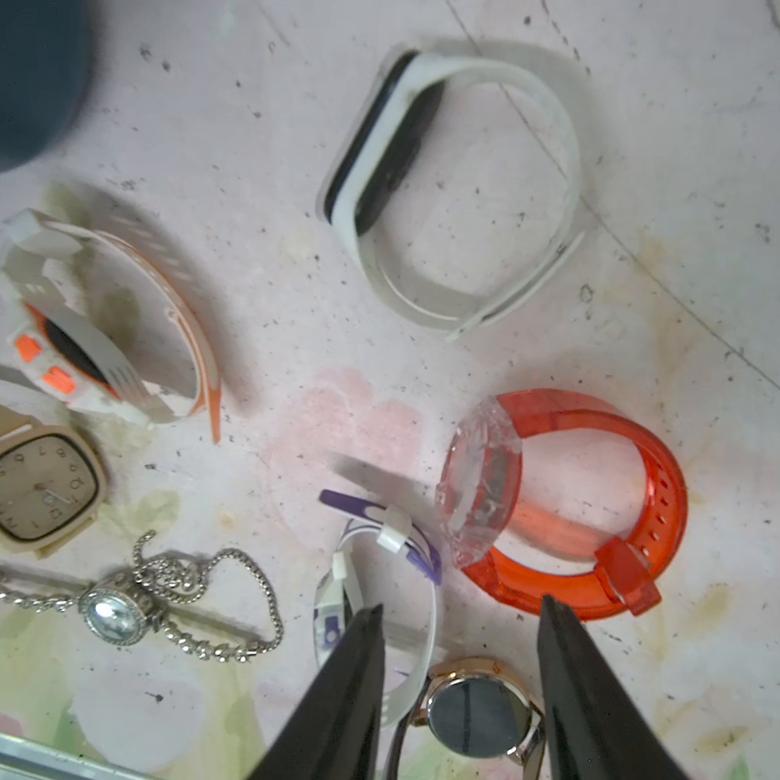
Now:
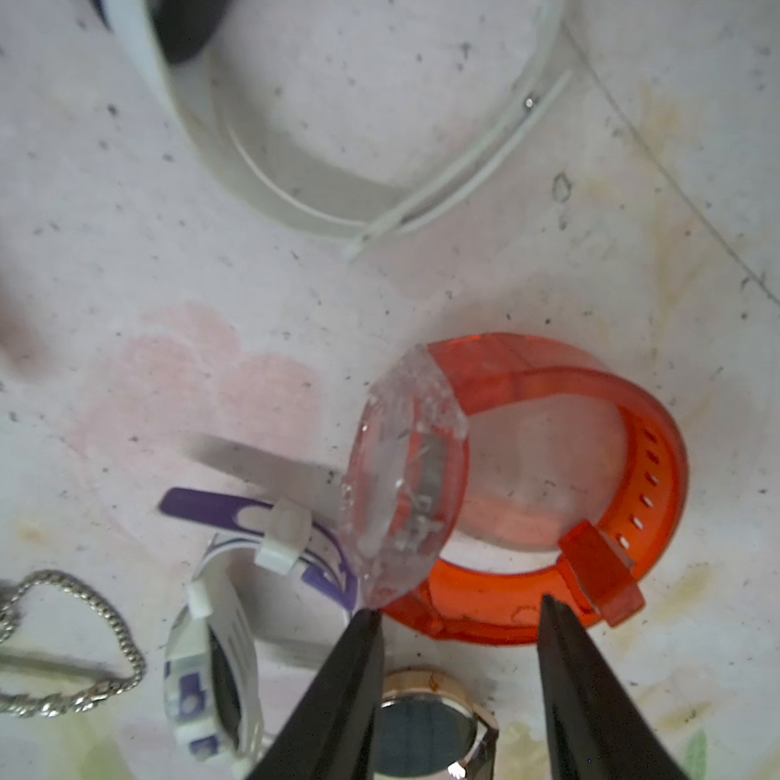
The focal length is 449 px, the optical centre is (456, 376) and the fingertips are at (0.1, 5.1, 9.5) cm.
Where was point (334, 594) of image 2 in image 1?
[427, 571]
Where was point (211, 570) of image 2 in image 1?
[346, 547]
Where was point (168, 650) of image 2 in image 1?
[313, 605]
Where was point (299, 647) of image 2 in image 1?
[393, 628]
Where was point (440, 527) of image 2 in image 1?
[503, 508]
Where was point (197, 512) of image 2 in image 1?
[341, 503]
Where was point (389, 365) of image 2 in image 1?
[469, 409]
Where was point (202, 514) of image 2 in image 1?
[344, 505]
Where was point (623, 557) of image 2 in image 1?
[644, 562]
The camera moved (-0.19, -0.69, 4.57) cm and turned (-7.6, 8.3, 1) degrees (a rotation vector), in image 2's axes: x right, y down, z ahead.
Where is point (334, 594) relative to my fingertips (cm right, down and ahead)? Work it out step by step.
Same point in image 1: (427, 571)
Lens distortion: small
Without the rotation = (427, 571) rotated by (7.6, -8.3, -1) degrees = (366, 508)
Shift in y = 508 - 594 = -86 px
Pixels from centre = 508 - 376 = 132 px
Depth = (focal length * move down - pixels from centre * move ahead) / shift = (449 * (-0.69) - 132 * 4.57) / (-86) = (-309.81 - 603.24) / (-86) = -913.05 / (-86) = 10.6 cm
Right of the camera ~ -2.9 cm
Down from the camera ~ 4.8 cm
Offset = (right, down, depth) - fingertips = (-2.9, 4.8, 10.6) - (0.1, 5.1, 9.5) = (-3.0, -0.3, 1.1) cm
Is that point where the fingertips would close? maybe
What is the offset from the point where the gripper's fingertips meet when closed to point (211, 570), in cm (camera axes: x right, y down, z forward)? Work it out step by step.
Same point in image 1: (346, 547)
Lens distortion: small
Without the rotation = (346, 547) rotated by (7.6, -8.3, -1) degrees = (283, 490)
Shift in y = 490 - 570 = -80 px
Pixels from centre = 490 - 376 = 114 px
Depth = (focal length * move down - pixels from centre * move ahead) / shift = (449 * (-0.69) - 114 * 4.57) / (-80) = (-309.81 - 520.98) / (-80) = -830.79 / (-80) = 10.4 cm
Right of the camera ~ -5.7 cm
Down from the camera ~ 4.2 cm
Offset = (right, down, depth) - fingertips = (-5.7, 4.2, 10.4) - (0.1, 5.1, 9.5) = (-5.8, -0.9, 0.9) cm
Is that point where the fingertips would close? no
